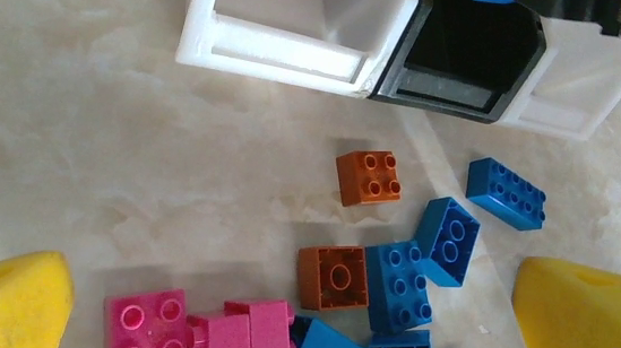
Query: Suppose the picture is mirrored top-to-bottom. Is the blue brick located at (496, 188) then to the left or right of the pink brick located at (144, 323)?
Result: right
Query: For someone standing across from the camera and looking straight back at it, is the blue brick located at (496, 188) to the right or left of the pink brick located at (144, 323)?
Result: left
